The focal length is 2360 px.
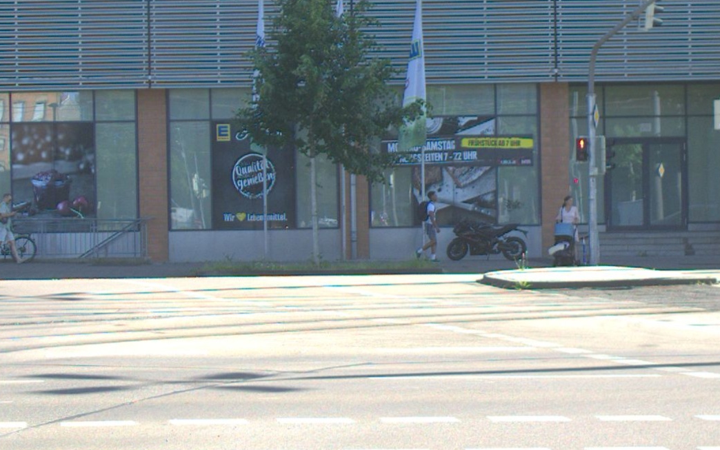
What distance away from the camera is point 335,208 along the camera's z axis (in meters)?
63.0

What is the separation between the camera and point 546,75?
205ft

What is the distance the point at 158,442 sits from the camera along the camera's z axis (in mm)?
13904

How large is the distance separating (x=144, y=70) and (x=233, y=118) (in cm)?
272

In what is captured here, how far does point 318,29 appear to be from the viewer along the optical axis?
5434 centimetres

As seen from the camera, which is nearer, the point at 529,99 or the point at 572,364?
the point at 572,364

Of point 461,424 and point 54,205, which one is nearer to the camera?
point 461,424

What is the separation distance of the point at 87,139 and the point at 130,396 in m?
47.0

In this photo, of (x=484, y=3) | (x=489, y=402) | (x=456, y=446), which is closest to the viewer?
(x=456, y=446)

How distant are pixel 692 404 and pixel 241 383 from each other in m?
3.51

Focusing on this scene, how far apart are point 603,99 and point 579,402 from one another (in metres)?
49.2

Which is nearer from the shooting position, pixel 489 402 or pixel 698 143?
pixel 489 402

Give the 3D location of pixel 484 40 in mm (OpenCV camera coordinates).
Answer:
(3279, -4842, 62604)

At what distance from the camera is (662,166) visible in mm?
65222

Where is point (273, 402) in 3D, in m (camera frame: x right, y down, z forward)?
(-0.60, 1.22, 16.44)

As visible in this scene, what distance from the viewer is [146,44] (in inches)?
2457

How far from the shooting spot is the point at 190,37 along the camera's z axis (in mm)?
62398

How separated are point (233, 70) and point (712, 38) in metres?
12.6

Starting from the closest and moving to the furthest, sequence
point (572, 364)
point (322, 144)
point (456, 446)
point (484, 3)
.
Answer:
point (456, 446), point (572, 364), point (322, 144), point (484, 3)

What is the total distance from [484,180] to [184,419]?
48.1 meters

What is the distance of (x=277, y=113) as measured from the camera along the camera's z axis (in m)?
54.5

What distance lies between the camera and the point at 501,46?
205 ft

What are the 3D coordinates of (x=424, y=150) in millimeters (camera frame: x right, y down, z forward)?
(1716, -1980, 63117)
